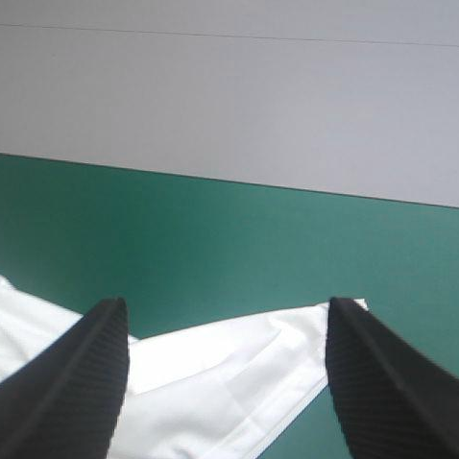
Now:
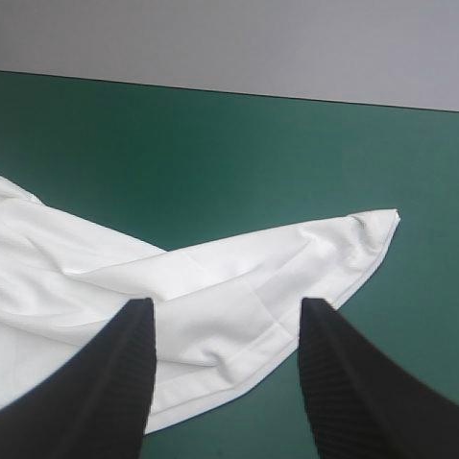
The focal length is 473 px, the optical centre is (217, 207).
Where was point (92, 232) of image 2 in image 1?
[62, 319]
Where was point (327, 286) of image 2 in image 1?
[298, 379]
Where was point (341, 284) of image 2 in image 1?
[311, 377]
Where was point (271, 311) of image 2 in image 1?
[242, 406]
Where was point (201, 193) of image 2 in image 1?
[174, 278]
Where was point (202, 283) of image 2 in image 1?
[172, 375]
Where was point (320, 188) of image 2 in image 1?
[291, 276]
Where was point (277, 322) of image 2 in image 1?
[248, 417]
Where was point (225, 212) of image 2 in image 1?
[198, 299]
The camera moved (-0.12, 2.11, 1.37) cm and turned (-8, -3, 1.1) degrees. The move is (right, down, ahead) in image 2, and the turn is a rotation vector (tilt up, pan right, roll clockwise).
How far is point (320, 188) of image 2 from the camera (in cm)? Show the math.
Match in image 1: (291, 276)
Lens distortion: small
With the camera's turn undone = (291, 276) rotated by (8, 3, -1.1) degrees = (316, 208)
Disparity in y = 208 − 188 = 20 px
Pixels from centre = 208 − 207 = 1 px
Depth = (focal length × move down − pixels from centre × move ahead) ÷ disparity = (473 × 2.11 − 1 × 1.37) ÷ 20 = (998.03 − 1.37) ÷ 20 = 996.66 ÷ 20 = 49.8 cm
